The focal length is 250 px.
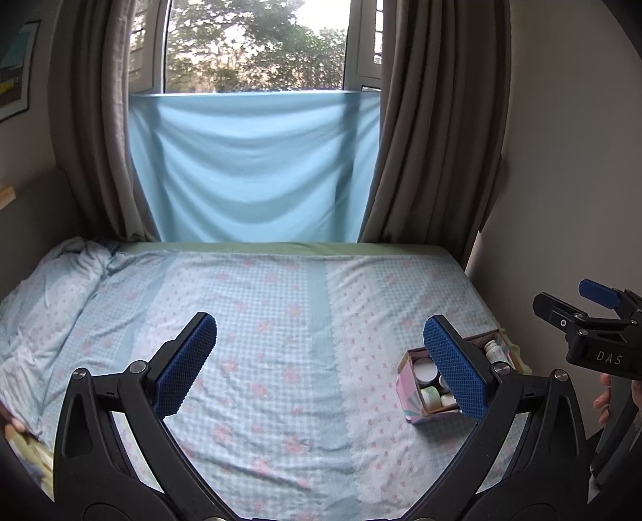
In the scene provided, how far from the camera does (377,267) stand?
0.918 meters

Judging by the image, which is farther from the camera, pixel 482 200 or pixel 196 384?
pixel 482 200

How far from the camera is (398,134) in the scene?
824mm

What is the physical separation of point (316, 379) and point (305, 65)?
3.812 feet

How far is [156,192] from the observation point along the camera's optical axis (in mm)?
1058

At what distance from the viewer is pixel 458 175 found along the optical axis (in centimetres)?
94.8

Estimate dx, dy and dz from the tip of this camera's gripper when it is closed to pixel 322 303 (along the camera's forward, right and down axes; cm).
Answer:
(64.2, 0.3, 14.8)

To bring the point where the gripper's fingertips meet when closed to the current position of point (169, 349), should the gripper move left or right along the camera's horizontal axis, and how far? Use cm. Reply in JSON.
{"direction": "left", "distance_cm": 5.9}

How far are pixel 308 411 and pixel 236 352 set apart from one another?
251 mm

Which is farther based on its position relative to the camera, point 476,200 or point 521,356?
point 476,200

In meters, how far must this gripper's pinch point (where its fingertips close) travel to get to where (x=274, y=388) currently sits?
0.518

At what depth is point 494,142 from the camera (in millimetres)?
787

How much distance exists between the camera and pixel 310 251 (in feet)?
3.211

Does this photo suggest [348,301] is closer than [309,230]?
Yes

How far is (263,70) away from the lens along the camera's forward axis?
857 millimetres

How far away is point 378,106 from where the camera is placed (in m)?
0.955

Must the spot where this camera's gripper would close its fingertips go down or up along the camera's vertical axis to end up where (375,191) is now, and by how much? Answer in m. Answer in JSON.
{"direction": "up", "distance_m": 0.259}

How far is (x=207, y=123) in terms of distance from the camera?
92.6cm

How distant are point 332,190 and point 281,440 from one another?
103.2 centimetres

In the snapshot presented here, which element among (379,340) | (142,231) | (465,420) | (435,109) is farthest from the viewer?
(142,231)

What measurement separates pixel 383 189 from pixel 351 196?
252 millimetres

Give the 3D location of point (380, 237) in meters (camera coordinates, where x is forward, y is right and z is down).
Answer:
(1.112, 0.270, -0.040)

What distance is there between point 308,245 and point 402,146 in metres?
0.549

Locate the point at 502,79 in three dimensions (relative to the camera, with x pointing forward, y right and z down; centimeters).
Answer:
(63.7, 75.5, -69.4)

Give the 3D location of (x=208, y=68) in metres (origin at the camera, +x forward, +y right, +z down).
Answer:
(0.811, -0.510, -0.800)

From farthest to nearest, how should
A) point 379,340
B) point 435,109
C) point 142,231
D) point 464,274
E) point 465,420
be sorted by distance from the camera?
point 142,231 > point 464,274 > point 435,109 > point 379,340 > point 465,420

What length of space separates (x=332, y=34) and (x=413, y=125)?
1.826 ft
